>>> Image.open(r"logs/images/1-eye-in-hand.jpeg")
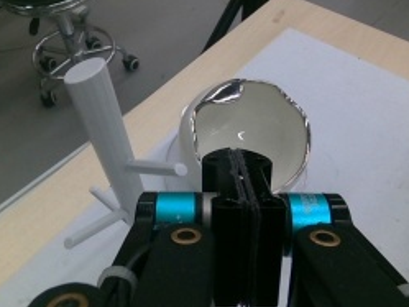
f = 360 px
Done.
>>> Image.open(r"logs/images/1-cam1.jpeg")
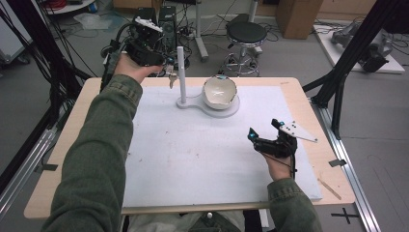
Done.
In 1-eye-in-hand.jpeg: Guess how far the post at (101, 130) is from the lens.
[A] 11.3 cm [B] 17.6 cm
B

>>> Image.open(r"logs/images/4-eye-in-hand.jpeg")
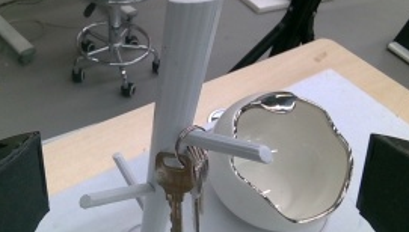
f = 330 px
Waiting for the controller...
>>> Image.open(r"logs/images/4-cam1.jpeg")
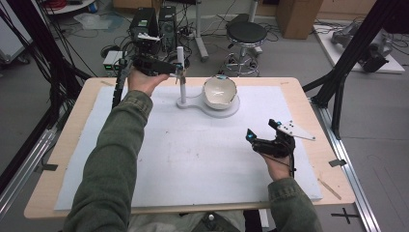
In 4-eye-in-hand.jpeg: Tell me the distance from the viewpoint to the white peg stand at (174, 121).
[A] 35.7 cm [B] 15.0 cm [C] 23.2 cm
B

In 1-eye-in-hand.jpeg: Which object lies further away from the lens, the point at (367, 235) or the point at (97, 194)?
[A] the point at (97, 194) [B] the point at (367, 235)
B

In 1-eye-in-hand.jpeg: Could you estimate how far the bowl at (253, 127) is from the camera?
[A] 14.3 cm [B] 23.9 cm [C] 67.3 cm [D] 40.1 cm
D

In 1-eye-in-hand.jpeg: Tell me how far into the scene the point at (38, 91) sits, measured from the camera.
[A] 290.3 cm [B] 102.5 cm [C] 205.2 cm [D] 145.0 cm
D

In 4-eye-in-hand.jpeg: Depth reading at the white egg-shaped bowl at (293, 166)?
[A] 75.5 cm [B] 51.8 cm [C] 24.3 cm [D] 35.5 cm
D

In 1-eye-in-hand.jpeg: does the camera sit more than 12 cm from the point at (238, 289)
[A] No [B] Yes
A

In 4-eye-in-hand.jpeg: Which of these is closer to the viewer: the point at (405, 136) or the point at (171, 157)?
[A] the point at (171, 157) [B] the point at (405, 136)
A

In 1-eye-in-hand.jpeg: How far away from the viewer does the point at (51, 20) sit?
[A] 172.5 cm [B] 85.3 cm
A

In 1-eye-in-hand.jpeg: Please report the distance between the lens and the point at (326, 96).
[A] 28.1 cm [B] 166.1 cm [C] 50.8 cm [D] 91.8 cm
C

